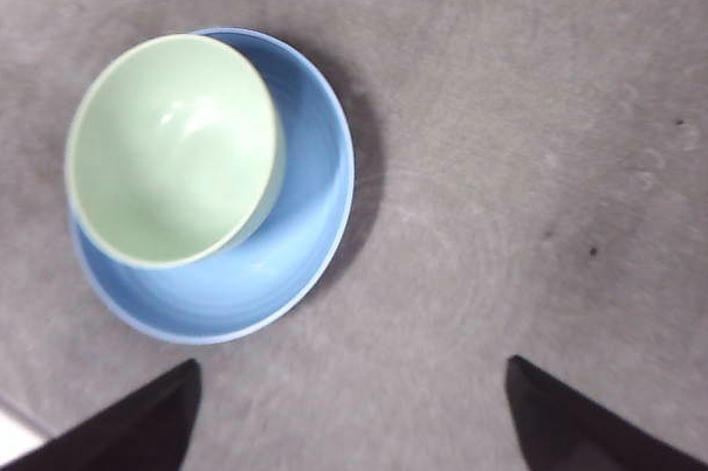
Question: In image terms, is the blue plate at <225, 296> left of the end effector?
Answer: Yes.

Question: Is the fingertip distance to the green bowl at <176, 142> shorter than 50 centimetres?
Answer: Yes.

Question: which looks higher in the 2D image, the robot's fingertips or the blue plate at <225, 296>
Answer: The blue plate at <225, 296>.

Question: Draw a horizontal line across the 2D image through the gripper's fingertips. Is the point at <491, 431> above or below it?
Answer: Below.

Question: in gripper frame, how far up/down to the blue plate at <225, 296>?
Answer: 0.08 metres down.

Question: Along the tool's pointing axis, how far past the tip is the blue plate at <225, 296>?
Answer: Approximately 0.20 metres.

